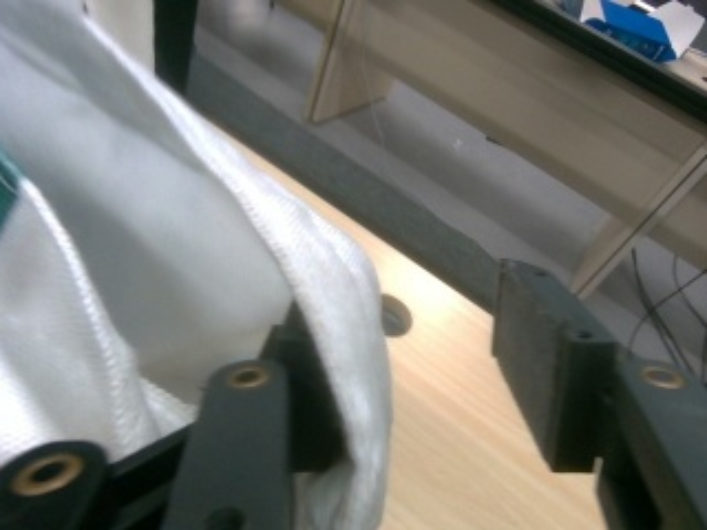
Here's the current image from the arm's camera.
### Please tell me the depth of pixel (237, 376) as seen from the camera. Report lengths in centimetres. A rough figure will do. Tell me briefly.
The range from the camera to pixel (237, 376) is 7 centimetres.

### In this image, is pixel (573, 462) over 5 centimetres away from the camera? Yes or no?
Yes

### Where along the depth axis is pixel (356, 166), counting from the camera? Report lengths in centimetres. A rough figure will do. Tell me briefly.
In camera coordinates, pixel (356, 166) has a depth of 183 centimetres.

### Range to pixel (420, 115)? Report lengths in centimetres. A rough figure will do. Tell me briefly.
The z-distance from the camera to pixel (420, 115) is 226 centimetres.

